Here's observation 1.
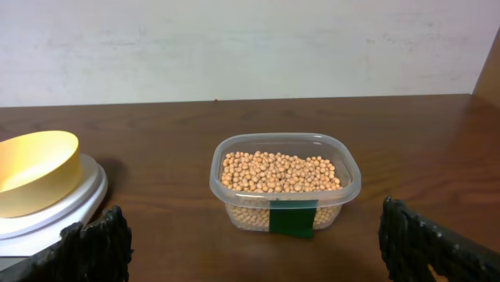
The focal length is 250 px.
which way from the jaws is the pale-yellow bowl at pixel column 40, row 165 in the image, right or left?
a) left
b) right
a) left
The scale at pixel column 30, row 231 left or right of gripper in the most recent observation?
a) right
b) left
b) left
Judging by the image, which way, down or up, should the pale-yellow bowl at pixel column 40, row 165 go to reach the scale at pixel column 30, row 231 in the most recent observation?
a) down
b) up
a) down
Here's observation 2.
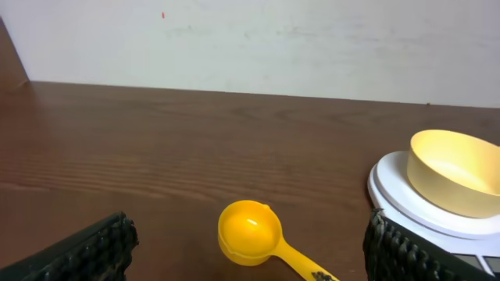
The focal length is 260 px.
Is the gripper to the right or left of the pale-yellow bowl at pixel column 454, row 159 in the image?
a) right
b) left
b) left
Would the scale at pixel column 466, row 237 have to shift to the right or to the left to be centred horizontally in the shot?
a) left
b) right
a) left
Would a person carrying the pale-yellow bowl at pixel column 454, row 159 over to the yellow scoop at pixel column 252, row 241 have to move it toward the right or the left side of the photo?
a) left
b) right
a) left
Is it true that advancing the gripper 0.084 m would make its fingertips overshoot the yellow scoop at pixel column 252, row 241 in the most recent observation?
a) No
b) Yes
a) No
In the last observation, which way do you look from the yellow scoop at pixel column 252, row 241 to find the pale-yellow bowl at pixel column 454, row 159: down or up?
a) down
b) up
b) up
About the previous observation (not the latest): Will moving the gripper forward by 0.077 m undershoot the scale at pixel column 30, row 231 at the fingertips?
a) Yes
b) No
a) Yes
